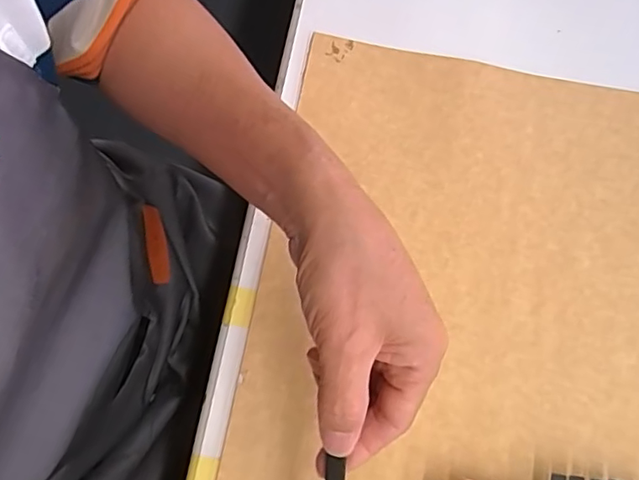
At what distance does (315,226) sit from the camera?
0.243 meters

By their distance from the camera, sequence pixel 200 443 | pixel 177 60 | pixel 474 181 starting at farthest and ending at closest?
pixel 474 181
pixel 200 443
pixel 177 60

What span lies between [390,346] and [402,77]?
0.222 metres

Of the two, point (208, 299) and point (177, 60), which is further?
point (208, 299)

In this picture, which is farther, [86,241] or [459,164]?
[459,164]

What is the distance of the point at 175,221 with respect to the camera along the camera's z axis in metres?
0.514

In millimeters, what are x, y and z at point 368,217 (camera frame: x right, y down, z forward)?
(22, -11, 244)

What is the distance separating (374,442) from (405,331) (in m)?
0.060

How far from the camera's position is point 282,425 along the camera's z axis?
342 mm

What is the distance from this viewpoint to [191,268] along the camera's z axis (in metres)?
0.507

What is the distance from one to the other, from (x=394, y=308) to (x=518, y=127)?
0.697 feet

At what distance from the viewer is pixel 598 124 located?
0.385m

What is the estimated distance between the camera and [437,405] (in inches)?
13.64

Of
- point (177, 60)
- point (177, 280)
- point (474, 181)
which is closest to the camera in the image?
point (177, 60)

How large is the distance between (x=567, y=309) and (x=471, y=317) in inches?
2.47

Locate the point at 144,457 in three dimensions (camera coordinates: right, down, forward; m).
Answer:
(-0.142, 0.175, 0.462)

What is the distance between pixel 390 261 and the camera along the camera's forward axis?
24.1 centimetres

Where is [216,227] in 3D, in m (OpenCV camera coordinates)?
(-0.100, -0.013, 0.535)

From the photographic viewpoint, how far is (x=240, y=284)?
1.174ft

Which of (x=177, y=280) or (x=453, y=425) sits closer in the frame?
(x=453, y=425)

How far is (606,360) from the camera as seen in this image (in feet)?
1.165

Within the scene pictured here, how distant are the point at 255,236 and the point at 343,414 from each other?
0.156 m
